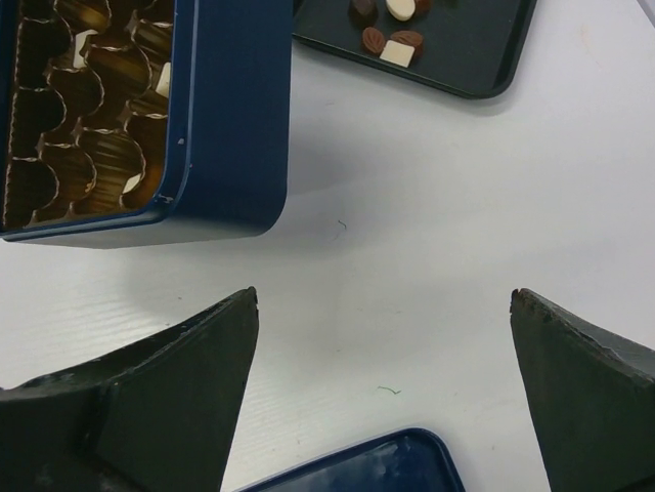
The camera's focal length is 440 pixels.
<question>Suppose the image is mirrored across its horizontal midline. Is the brown gridded liner at pixel 87,140 then right or left of centre?</question>
<answer>left</answer>
<question>Which way should the black tray at pixel 472,30 be pushed to move it toward the nearest side edge of the photo, right or left?</question>
<answer>right</answer>
